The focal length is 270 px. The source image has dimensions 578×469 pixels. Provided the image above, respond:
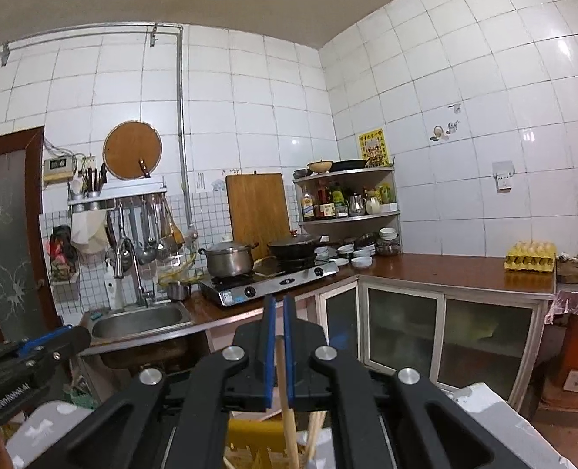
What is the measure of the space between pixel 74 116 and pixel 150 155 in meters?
0.593

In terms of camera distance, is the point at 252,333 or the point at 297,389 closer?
the point at 297,389

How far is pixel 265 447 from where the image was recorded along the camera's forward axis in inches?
10.44

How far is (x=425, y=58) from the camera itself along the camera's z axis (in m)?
1.384

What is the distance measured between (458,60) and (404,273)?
55.68 inches

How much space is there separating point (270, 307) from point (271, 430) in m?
0.257

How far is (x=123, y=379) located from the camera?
1.238 meters

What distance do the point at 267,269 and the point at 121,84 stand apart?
150.7 cm

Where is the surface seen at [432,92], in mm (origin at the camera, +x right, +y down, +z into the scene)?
(978, -943, 1430)

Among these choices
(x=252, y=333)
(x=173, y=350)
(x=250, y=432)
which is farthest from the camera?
(x=173, y=350)

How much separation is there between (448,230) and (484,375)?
95.9 cm

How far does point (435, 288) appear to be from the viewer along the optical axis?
1.111 meters

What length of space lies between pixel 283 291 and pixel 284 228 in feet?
2.166

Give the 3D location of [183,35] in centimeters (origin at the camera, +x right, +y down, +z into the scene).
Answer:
(-76.1, -147.4, 146.1)

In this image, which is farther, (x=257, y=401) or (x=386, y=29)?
(x=386, y=29)

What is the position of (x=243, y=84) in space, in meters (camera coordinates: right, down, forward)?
(-0.326, -1.115, 1.758)

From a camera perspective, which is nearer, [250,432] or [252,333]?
[252,333]

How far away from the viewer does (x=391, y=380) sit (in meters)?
0.069

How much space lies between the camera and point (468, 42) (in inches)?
42.40

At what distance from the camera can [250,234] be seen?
1.758 metres

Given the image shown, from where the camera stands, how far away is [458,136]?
136.6 cm

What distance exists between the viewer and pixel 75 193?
3.578 feet

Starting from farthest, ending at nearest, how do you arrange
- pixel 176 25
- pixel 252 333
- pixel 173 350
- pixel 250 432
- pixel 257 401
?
pixel 176 25, pixel 173 350, pixel 250 432, pixel 252 333, pixel 257 401
